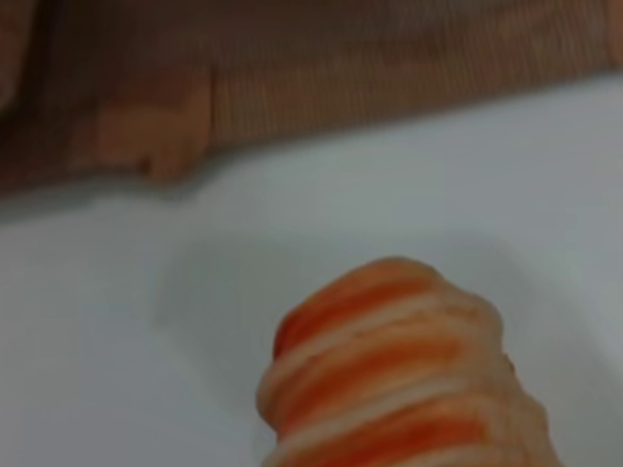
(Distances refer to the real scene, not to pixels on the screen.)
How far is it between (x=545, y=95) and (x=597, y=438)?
10.9cm

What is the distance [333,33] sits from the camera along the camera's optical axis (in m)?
0.322

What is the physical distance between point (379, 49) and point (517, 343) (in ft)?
0.344

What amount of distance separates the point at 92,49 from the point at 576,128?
0.159 m

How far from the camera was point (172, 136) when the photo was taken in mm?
310

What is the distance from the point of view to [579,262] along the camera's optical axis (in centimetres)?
27.8

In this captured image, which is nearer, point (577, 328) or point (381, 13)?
point (577, 328)

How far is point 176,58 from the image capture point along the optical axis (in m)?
0.326

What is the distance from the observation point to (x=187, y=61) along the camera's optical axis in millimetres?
325

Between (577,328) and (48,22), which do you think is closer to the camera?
(577,328)

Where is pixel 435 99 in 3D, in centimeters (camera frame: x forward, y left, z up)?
(30.8, -3.7, 4.1)

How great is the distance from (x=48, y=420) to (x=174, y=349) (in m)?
0.041

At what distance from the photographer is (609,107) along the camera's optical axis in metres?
0.303

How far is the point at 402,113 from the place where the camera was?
0.310 metres

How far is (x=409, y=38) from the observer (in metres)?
0.316

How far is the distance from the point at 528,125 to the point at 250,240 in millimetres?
90

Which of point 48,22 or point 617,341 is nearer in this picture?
point 617,341

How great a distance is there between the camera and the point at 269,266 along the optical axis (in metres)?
0.294

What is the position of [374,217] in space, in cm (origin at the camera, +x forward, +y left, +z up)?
(29.7, -1.9, 0.5)

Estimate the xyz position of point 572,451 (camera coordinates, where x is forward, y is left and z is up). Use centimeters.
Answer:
(25.1, -6.5, -5.4)

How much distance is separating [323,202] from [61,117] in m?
0.093
